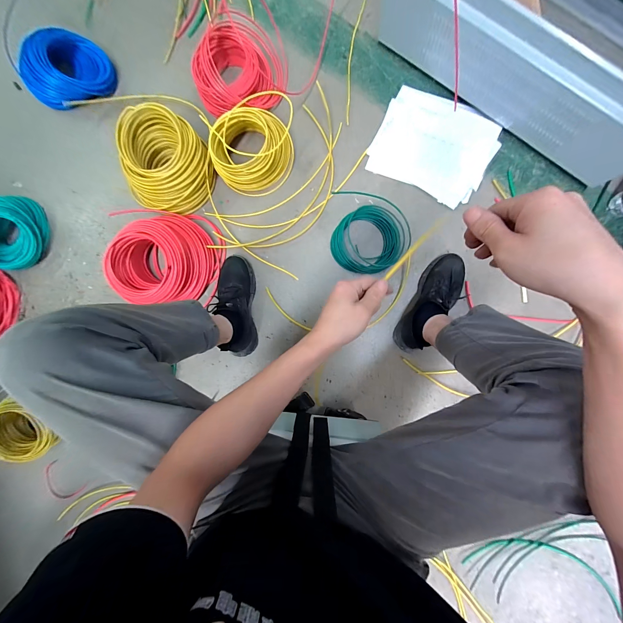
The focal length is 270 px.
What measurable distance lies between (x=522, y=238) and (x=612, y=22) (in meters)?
0.963

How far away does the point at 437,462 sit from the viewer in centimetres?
33.7

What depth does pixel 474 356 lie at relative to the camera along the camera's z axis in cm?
42.3

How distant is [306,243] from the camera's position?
77.2cm

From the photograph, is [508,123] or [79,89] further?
[79,89]

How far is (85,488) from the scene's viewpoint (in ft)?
2.651

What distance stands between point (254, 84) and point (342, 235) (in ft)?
1.666

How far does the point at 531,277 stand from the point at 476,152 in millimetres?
703

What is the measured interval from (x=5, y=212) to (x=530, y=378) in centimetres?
126.7

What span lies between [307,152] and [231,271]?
404mm

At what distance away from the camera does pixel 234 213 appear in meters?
0.798

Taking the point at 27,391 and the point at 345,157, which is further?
the point at 345,157

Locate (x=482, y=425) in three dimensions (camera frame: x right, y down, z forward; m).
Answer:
(0.201, 0.134, 0.313)

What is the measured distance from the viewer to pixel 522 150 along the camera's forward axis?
2.324ft

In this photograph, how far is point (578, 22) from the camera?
686 millimetres

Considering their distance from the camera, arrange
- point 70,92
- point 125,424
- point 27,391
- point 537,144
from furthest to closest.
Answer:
point 70,92 > point 537,144 > point 125,424 > point 27,391

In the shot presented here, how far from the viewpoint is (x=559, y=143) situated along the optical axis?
64.1 cm

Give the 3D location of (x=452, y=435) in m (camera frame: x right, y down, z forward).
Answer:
(0.178, 0.157, 0.337)

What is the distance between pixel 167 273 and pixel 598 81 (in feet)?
3.322

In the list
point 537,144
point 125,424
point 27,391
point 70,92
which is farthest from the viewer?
point 70,92

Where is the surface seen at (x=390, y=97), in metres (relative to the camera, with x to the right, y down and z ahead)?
(0.220, -0.598, 0.744)

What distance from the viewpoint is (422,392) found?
0.740 m

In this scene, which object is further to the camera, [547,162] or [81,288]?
[81,288]
